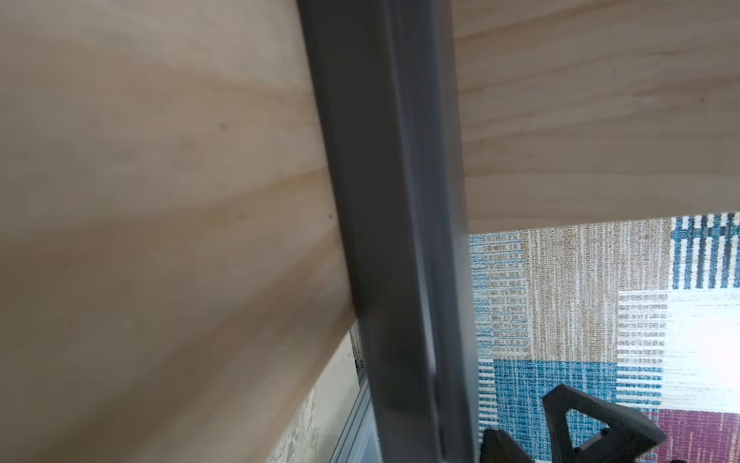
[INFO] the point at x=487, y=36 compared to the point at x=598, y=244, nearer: point at x=487, y=36
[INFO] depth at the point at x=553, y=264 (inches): 22.0
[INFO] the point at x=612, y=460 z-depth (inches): 8.3
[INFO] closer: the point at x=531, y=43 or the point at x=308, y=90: point at x=308, y=90
